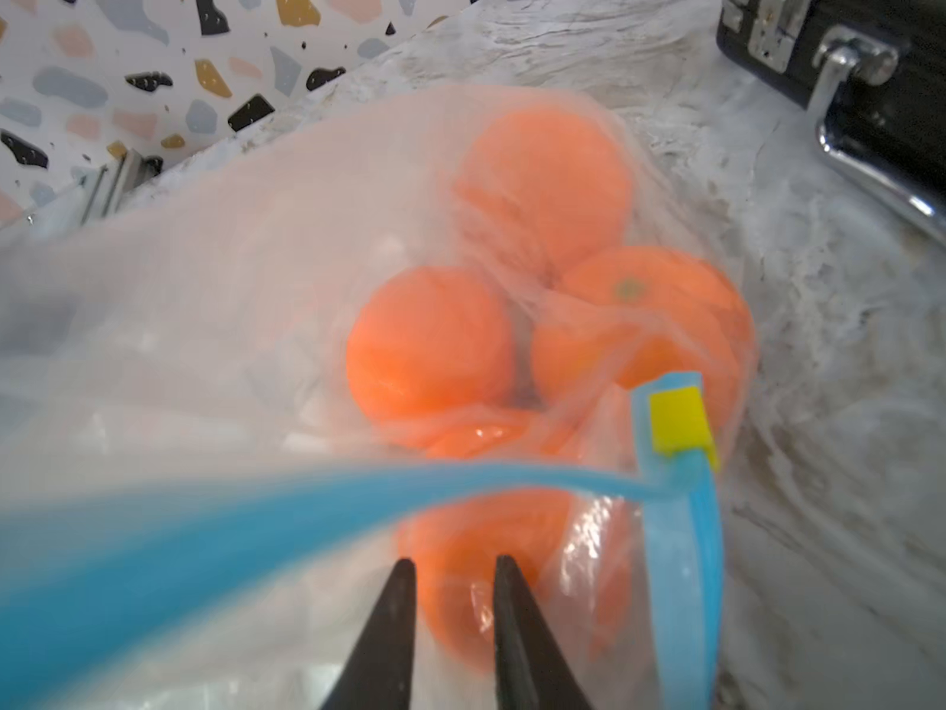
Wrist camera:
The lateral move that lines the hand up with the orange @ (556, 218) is 5cm right.
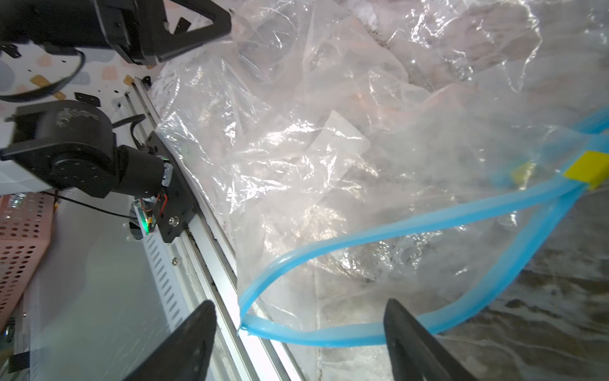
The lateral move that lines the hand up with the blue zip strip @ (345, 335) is 3cm right.
